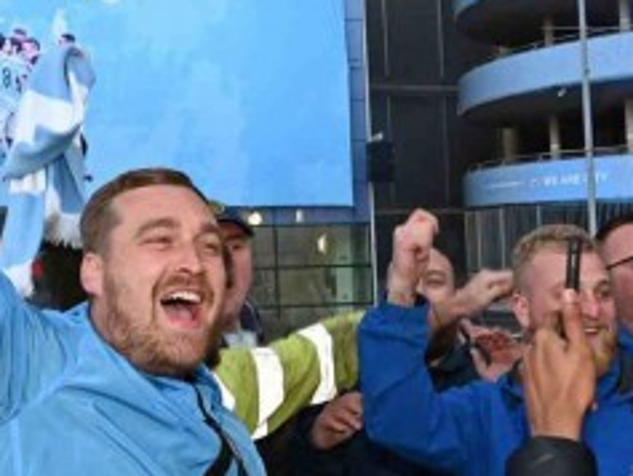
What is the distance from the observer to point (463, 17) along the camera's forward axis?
32.1m

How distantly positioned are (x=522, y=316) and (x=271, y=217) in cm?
2565

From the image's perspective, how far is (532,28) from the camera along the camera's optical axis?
1335 inches

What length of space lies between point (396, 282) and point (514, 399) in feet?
1.47

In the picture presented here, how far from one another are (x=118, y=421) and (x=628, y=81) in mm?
28294

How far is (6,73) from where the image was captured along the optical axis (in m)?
23.0

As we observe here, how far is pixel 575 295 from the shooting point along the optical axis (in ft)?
5.63

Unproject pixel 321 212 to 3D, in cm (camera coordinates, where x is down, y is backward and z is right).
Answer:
(-65, -2888, 17)

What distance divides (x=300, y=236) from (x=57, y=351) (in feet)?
92.3

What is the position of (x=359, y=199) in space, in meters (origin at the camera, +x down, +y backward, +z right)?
(-0.99, -28.97, 1.11)

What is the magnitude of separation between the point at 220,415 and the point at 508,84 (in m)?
28.6

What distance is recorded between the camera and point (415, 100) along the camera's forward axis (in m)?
33.6

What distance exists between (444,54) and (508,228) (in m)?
6.58

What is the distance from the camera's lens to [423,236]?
3.04m

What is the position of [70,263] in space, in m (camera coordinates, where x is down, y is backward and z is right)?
(0.08, -3.75, -0.77)

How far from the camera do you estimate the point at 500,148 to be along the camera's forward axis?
3486 centimetres

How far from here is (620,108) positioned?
3124cm

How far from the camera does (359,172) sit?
1102 inches
